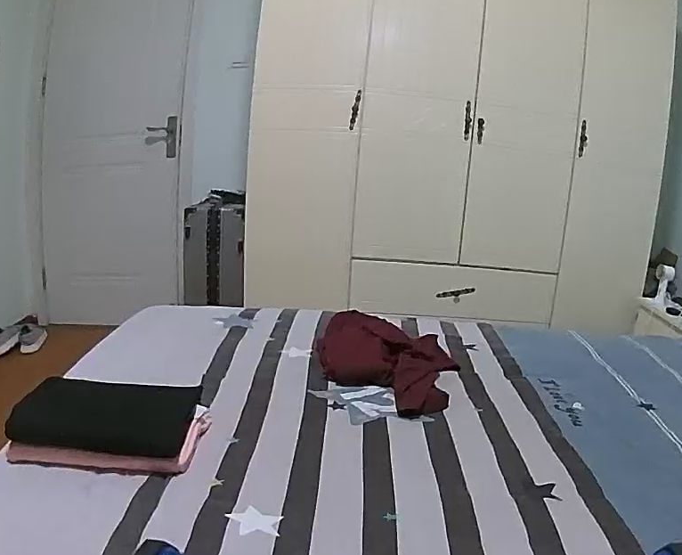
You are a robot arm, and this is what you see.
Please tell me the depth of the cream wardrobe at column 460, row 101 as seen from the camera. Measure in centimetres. 180.0
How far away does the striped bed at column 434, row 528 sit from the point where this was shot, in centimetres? 58.4
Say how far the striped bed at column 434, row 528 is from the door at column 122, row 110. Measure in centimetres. 230.3
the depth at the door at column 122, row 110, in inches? 90.3
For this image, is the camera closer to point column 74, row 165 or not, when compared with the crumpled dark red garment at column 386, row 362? No.
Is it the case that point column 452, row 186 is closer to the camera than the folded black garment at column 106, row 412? No.
